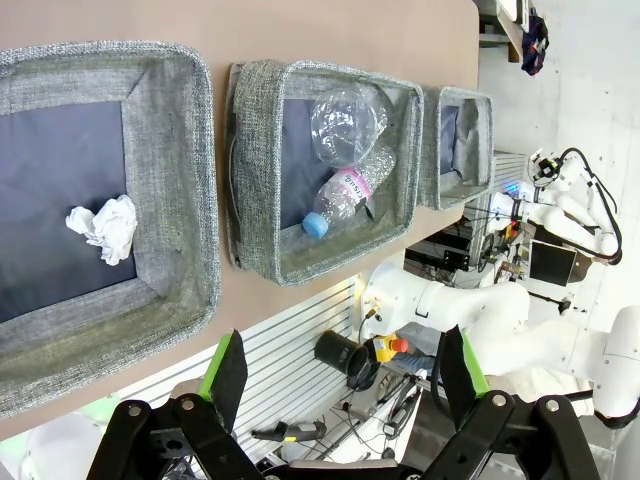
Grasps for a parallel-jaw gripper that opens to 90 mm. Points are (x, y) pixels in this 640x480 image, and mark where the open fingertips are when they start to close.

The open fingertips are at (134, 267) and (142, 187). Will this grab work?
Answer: No

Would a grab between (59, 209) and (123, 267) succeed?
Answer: No

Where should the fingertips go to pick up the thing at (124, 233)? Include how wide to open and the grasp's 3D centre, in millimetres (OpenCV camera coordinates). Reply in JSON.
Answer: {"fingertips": [[100, 271], [101, 187]], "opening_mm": 72, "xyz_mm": [-185, -12, 262]}

